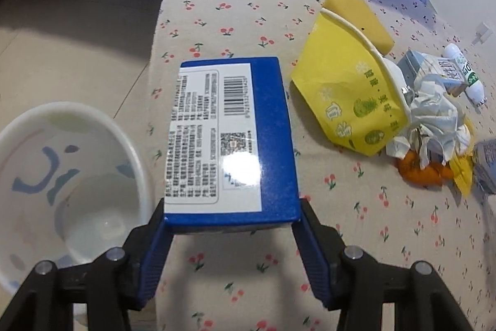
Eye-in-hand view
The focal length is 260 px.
Operator: What's the grasp width for the blue box near (230, 169)?
A: 5.3 centimeters B: 2.5 centimeters
Robot: A: 5.3 centimeters
Operator: What's the camera depth reading for the blue box near (230, 169)?
A: 10.3 centimeters B: 3.5 centimeters C: 2.0 centimeters D: 6.0 centimeters
Robot: A: 10.3 centimeters
